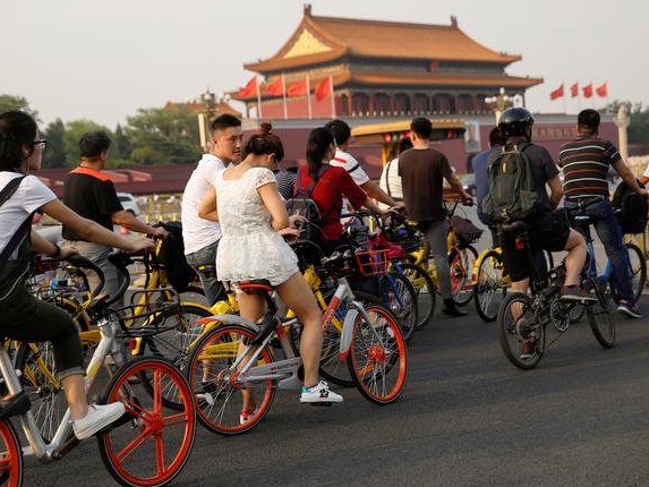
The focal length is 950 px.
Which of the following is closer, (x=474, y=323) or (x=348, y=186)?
(x=348, y=186)

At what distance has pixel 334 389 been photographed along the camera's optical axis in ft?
18.6

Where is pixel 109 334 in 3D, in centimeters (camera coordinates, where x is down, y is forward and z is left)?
(37, 388, 87)

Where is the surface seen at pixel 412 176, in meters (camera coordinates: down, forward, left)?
(-0.56, 7.82, -0.73)

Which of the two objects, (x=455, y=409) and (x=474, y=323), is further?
(x=474, y=323)

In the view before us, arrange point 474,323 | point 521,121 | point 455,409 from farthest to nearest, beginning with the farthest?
point 474,323, point 521,121, point 455,409

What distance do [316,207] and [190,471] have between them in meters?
2.11

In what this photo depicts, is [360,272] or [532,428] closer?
[532,428]

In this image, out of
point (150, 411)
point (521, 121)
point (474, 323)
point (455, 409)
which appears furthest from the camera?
point (474, 323)

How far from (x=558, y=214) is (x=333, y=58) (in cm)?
4690

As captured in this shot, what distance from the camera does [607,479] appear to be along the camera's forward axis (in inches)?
147

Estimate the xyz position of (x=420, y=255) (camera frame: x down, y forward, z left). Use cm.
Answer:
(10, 785, -80)

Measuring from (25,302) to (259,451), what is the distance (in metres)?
1.42

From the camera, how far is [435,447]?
14.2 feet

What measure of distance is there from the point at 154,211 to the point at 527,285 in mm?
29876

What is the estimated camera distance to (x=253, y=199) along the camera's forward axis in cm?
459

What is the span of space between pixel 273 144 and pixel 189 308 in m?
1.15

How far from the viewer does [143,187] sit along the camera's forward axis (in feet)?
152

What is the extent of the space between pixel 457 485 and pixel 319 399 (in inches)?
44.7

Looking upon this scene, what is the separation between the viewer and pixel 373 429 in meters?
4.71

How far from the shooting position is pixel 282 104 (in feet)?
179

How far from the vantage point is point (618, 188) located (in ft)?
25.7

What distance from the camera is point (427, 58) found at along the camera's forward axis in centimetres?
5462
